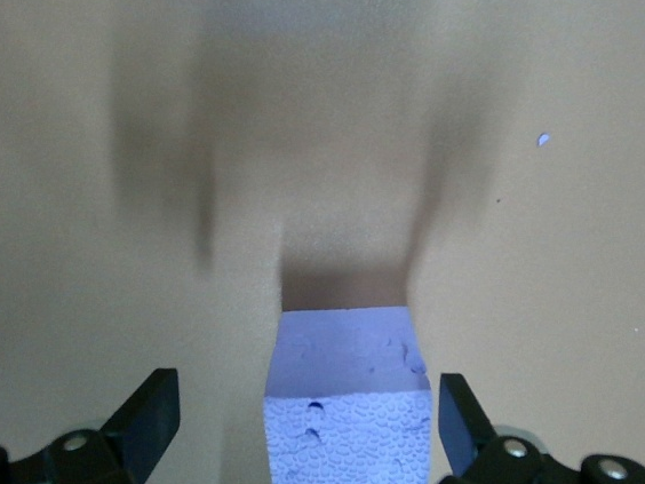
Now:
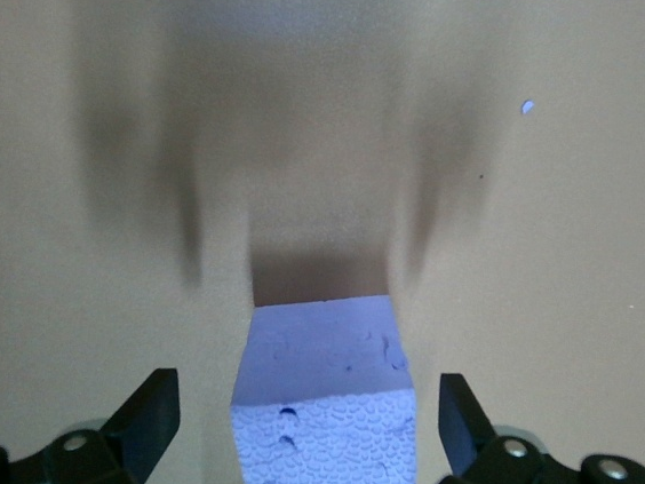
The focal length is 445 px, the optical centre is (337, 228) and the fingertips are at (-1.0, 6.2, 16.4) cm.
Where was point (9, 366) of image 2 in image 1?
[48, 354]
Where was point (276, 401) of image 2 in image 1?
[305, 395]
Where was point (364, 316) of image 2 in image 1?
[384, 324]
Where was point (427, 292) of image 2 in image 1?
[443, 306]
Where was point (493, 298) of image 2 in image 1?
[505, 313]
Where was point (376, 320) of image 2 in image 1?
[396, 329]
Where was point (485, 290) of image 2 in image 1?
[498, 306]
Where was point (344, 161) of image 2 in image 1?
[364, 169]
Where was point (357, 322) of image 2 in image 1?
[378, 329]
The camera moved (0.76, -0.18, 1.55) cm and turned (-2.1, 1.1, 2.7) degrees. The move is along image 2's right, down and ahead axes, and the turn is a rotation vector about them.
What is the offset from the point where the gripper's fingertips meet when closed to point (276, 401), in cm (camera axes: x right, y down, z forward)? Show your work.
Same point in image 1: (305, 395)
Lens distortion: small
With the camera's turn undone = (305, 395) rotated by (2.1, -1.1, -2.7) degrees = (304, 378)
Shift in x = 304 - 276 = 28 px
Pixels from centre = 304 - 337 = -33 px
Depth = (focal length * move right - pixels from centre * move ahead) / shift = (445 * 0.76 - (-33) * 1.55) / 28 = (338.2 - (-51.15)) / 28 = 389.35 / 28 = 13.9 cm
Right of the camera = (x - centre x) * depth / focal length = (276 - 337) * 13.9 / 445 = -1.9 cm
Down from the camera = (y - centre y) * depth / focal length = (401 - 228) * 13.9 / 445 = 5.4 cm
Offset = (right, down, depth) - fingertips = (-1.9, 5.4, 13.9) - (-1.0, 6.2, 16.4) = (-0.9, -0.8, -2.5) cm
If I closed now, would that point be between the fingertips? maybe
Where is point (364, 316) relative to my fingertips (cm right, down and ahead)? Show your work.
Same point in image 1: (384, 324)
Lens distortion: small
With the camera's turn undone = (384, 324) rotated by (2.1, -1.1, -2.7) degrees = (379, 305)
Shift in x = 379 - 364 = 15 px
Pixels from centre = 379 - 337 = 42 px
Depth = (focal length * move right - pixels from centre * move ahead) / shift = (445 * 0.76 - 42 * 1.55) / 15 = (338.2 - 65.1) / 15 = 273.1 / 15 = 18.2 cm
Right of the camera = (x - centre x) * depth / focal length = (364 - 337) * 18.2 / 445 = 1.1 cm
Down from the camera = (y - centre y) * depth / focal length = (316 - 228) * 18.2 / 445 = 3.6 cm
Offset = (right, down, depth) - fingertips = (1.1, 3.6, 18.2) - (-1.0, 6.2, 16.4) = (2.1, -2.6, 1.8) cm
If I closed now, would that point be between the fingertips? no
